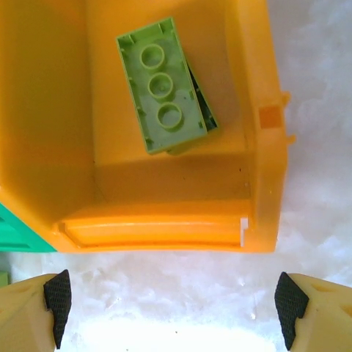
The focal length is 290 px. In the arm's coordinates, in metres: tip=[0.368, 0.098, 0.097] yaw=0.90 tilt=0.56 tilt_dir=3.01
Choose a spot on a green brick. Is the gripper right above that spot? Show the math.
Green brick: at (163, 88)
Going straight down, the gripper lands at: (204, 252)
Gap right in the picture ≈ -0.020 m
Gap up in the picture ≈ 0.083 m
Picture right, in the arm's axes = (cos(yaw), sin(yaw)) = (cos(0.90), sin(0.90)) = (0.622, 0.783)
Picture up, in the arm's axes = (-sin(yaw), cos(yaw)) = (-0.783, 0.622)
Move = gap right × picture right + gap up × picture up = -0.020 × (0.622, 0.783) + 0.083 × (-0.783, 0.622) = (-0.077, 0.036) m
New position = tip + move = (0.368, 0.098) + (-0.077, 0.036) = (0.291, 0.134) m
Length of the move = √((-0.077)² + 0.036²) = 0.085 m
Lined up (within 0.02 m)? 0.085 ≥ 0.02, so no
